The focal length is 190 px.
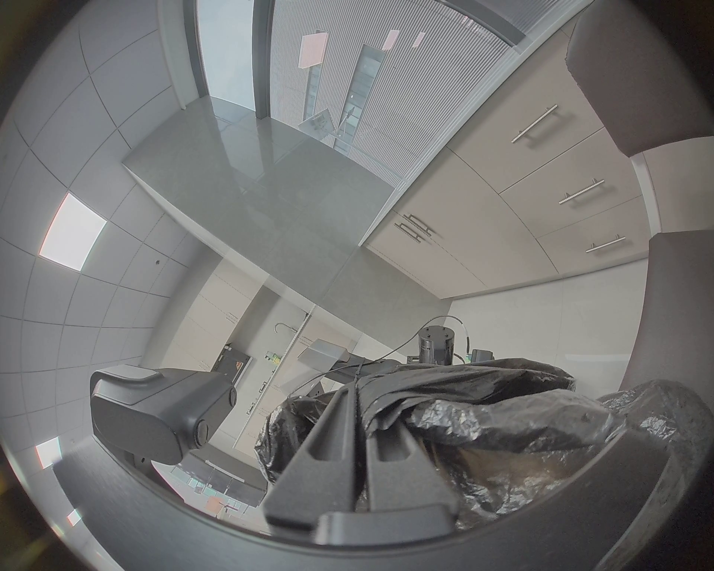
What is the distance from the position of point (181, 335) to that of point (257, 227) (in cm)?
234.8

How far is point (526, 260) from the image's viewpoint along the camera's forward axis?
611 millimetres

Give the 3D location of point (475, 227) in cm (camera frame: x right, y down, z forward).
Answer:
(44.7, -22.1, 63.9)

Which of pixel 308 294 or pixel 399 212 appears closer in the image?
pixel 399 212

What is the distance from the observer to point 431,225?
0.761 m

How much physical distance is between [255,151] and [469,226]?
55.58 inches

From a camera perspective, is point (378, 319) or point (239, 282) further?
point (239, 282)

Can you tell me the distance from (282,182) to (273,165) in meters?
0.168

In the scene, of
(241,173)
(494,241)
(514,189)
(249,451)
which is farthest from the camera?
(249,451)

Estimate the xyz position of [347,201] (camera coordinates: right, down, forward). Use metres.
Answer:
(-0.055, -0.554, 1.208)

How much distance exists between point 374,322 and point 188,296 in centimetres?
285.7

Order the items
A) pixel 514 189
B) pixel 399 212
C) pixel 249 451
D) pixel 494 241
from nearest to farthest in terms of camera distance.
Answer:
pixel 514 189
pixel 494 241
pixel 399 212
pixel 249 451

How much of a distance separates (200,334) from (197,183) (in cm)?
209.3

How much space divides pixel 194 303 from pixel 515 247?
3274 mm

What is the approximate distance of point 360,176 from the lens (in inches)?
50.17

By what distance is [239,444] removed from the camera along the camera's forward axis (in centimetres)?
189.2

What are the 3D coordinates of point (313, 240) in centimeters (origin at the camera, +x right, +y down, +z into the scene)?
(-24.8, -26.5, 109.7)

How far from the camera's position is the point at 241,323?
248.8 centimetres

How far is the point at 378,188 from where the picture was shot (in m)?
1.298

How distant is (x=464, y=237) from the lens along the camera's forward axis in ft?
2.338

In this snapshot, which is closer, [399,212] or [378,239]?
[399,212]

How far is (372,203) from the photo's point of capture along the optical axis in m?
1.260

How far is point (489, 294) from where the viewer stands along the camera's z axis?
1.017 m
